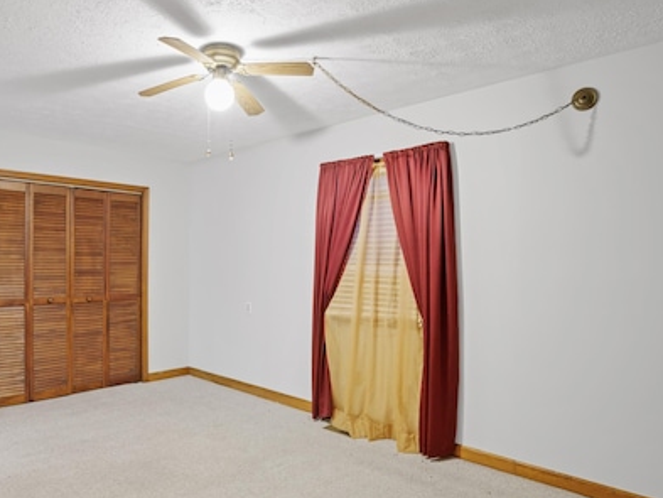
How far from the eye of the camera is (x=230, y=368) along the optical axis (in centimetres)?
521

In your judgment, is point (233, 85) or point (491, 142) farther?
point (491, 142)

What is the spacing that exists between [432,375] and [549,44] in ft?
6.75

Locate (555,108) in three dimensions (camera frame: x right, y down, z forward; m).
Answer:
(1.30, -0.82, 3.28)

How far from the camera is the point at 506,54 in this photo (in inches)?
120

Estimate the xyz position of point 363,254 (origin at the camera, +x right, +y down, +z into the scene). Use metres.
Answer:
(0.23, 0.04, 4.00)

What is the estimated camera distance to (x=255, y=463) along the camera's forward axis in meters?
3.25

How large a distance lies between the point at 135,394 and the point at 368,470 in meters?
2.63

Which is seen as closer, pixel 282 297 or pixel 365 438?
pixel 365 438

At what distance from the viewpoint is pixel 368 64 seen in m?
3.08

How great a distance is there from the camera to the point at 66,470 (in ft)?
9.72

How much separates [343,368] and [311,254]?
3.35ft

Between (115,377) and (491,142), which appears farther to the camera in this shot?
(115,377)

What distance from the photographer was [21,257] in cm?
435

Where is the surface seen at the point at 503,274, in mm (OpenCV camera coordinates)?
(1067, 168, 3426)

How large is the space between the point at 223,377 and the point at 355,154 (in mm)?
2701

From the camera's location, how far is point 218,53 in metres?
2.67

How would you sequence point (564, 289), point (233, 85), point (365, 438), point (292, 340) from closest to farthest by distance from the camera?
point (233, 85), point (564, 289), point (365, 438), point (292, 340)

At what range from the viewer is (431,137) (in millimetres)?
3773

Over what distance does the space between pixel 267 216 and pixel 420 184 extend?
5.59 feet

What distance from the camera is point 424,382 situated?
357 cm

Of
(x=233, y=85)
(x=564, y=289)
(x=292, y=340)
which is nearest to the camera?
(x=233, y=85)

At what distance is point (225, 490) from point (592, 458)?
6.82ft
